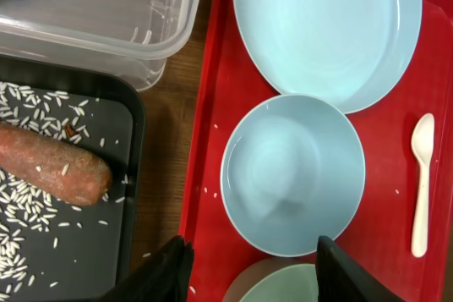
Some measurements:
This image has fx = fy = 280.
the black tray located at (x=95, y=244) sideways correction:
116 millimeters left
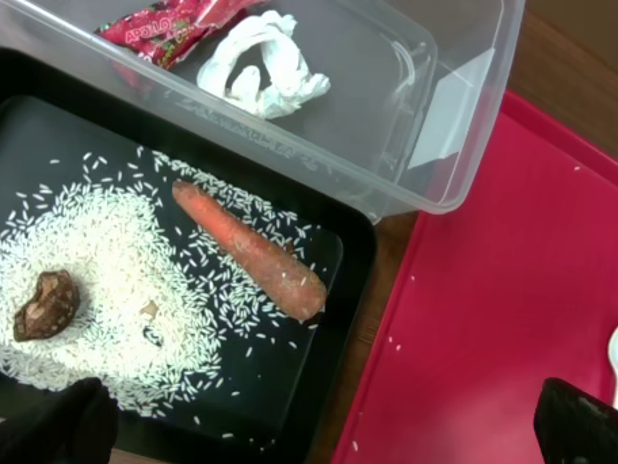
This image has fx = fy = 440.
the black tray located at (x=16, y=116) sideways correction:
198 millimeters left
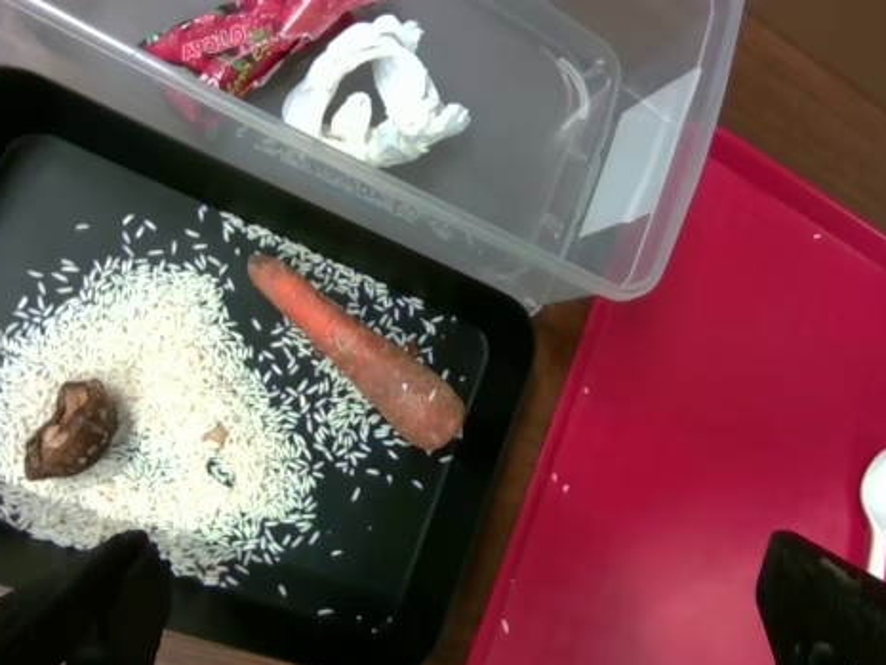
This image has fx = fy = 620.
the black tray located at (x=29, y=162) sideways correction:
198 millimeters left
